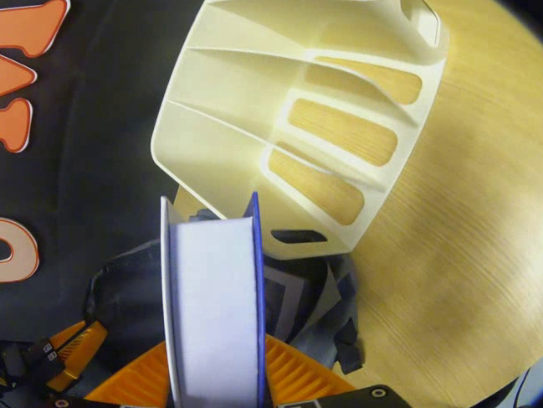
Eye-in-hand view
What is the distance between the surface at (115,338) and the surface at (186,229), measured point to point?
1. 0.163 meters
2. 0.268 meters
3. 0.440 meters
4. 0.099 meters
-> 2. 0.268 meters
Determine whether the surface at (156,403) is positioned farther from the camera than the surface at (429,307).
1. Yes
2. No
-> 2. No
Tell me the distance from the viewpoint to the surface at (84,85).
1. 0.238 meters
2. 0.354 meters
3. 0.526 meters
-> 2. 0.354 meters
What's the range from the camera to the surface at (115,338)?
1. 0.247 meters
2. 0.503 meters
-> 1. 0.247 meters
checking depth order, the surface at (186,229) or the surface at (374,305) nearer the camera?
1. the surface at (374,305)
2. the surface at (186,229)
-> 2. the surface at (186,229)
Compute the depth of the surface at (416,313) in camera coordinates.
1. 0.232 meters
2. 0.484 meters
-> 1. 0.232 meters
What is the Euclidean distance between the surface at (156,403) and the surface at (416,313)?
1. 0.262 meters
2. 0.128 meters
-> 1. 0.262 meters
